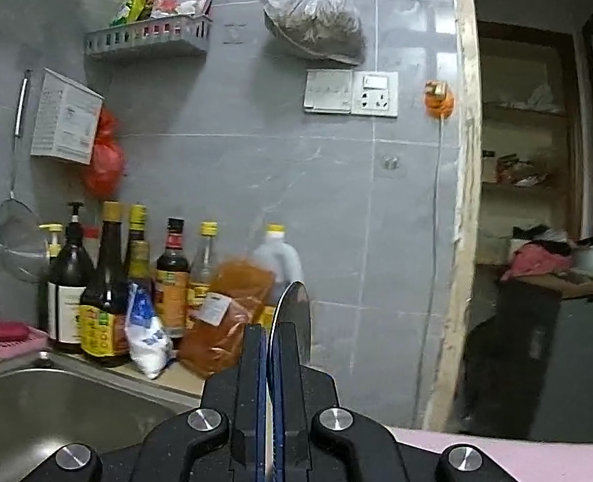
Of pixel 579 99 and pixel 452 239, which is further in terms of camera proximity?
pixel 579 99

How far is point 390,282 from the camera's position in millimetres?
726

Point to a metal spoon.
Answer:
(292, 314)

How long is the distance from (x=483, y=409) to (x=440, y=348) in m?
0.964

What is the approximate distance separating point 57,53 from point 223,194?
0.442 metres

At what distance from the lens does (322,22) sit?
64.9 centimetres

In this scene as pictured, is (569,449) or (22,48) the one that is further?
(22,48)

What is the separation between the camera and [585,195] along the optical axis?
1.649 m

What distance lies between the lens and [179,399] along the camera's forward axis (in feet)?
1.760

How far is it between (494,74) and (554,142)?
472 millimetres

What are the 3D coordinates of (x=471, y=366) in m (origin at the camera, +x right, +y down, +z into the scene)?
(0.748, 0.531, 1.624)

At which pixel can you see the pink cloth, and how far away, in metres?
[570,472], 0.355 metres

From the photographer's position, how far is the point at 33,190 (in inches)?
26.03

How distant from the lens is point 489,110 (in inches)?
73.55

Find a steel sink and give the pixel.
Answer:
(1, 424)

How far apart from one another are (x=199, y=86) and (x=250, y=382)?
80.3 cm

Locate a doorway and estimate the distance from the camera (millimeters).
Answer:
[570,142], 1706 millimeters

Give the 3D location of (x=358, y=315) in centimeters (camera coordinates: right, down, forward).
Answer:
(11.1, 13.2, 73.8)

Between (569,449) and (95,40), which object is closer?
(569,449)

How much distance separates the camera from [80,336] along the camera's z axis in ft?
2.029

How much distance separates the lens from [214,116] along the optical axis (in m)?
0.789
